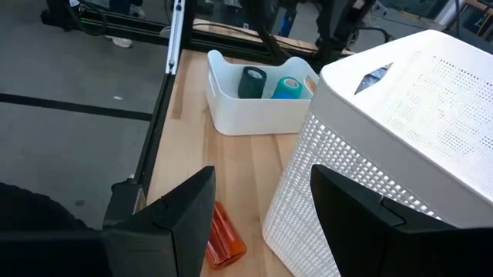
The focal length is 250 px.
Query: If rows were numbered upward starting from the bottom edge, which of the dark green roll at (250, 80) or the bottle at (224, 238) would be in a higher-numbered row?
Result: the dark green roll
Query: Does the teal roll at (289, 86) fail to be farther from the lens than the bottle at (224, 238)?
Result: no
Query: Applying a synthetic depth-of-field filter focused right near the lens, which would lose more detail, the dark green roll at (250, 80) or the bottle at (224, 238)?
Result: the dark green roll
